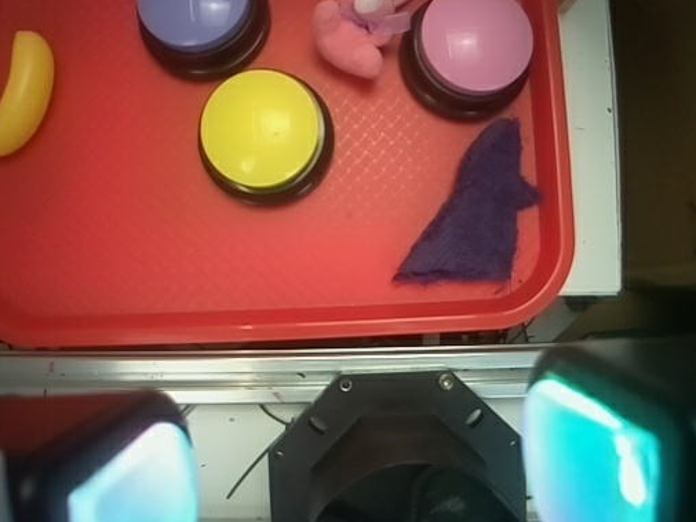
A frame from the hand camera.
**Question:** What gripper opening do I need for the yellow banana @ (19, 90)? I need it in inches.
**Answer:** Measured across, the yellow banana @ (19, 90) comes to 1.2in.

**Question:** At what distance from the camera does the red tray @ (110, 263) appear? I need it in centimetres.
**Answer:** The range from the camera to the red tray @ (110, 263) is 28.8cm.

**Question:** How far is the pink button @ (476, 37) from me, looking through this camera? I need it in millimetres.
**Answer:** The camera is separated from the pink button @ (476, 37) by 269mm.

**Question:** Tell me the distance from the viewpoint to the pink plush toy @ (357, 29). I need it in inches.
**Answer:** Relative to the camera, the pink plush toy @ (357, 29) sits at a depth of 10.7in.

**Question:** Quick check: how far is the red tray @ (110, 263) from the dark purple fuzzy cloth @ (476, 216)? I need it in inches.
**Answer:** The distance of the red tray @ (110, 263) from the dark purple fuzzy cloth @ (476, 216) is about 9.3in.

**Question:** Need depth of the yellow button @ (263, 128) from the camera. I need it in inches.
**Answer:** Along the camera's viewing axis, the yellow button @ (263, 128) is 10.1in out.

